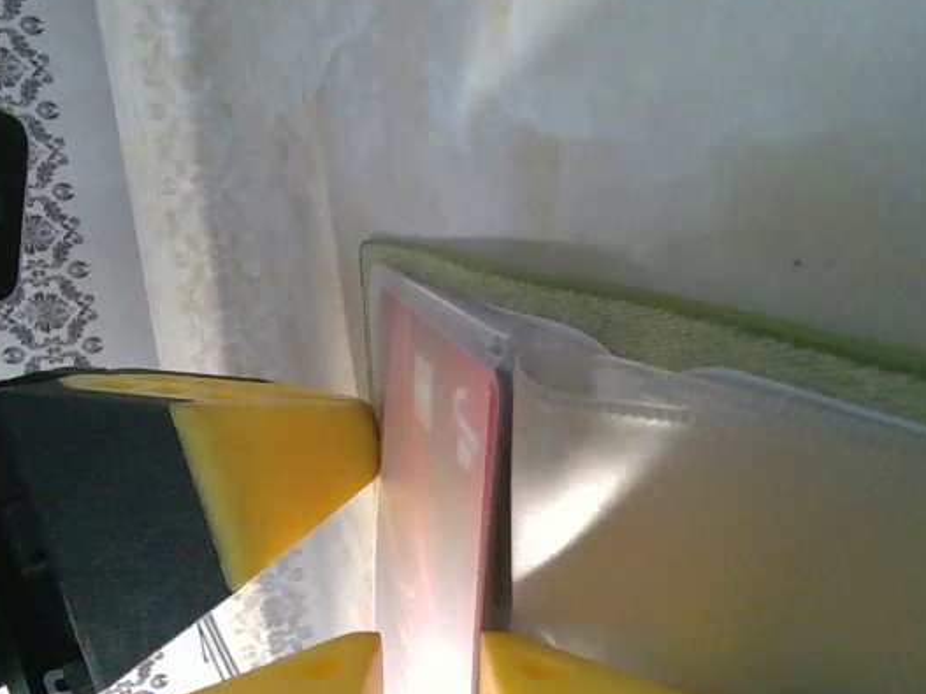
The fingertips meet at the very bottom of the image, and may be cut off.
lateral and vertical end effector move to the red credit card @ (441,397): 0.1 cm to the right, 2.9 cm up
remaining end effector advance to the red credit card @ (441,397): 2.4 cm
